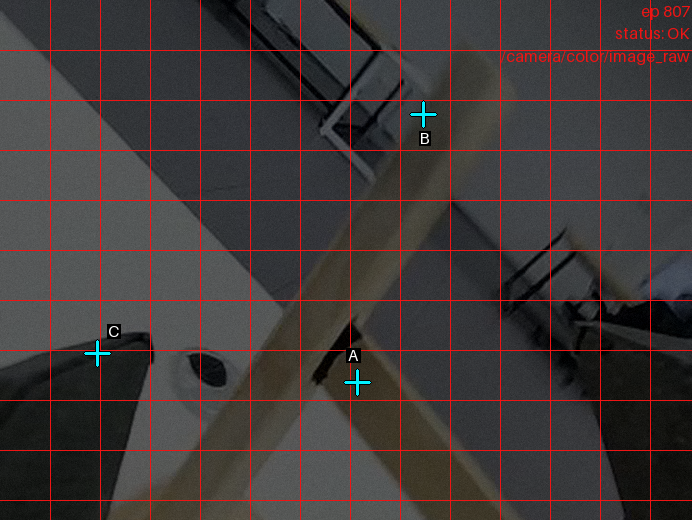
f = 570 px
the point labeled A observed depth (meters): 0.210
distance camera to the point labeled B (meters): 0.179
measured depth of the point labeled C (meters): 0.085
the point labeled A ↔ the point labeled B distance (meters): 0.098
